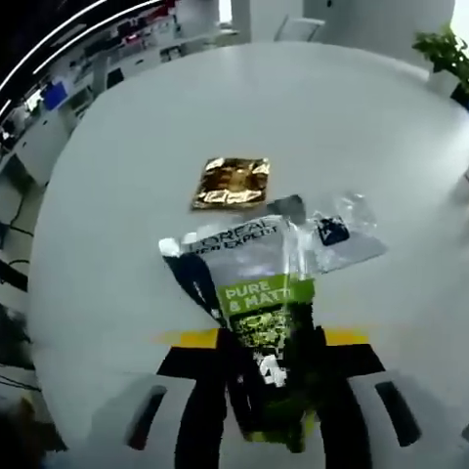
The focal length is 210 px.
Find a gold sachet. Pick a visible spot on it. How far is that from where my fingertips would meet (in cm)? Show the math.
Where the fingertips would meet: at (259, 320), depth ≈ 12.4 cm
Gold sachet: at (231, 183), depth ≈ 18.0 cm
Ahead = object depth - fingertip depth = 18.0 - 12.4 = 5.6 cm
Right of the fingertips ≈ -2.7 cm
Down from the fingertips ≈ -10.2 cm
Straight-line distance = √(ahead² + right² + down²) = √(5.6² + (-2.7)² + (-10.2)²) = 11.9 cm
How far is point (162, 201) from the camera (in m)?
0.18
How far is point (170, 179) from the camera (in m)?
0.19
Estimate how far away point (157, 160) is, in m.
0.20
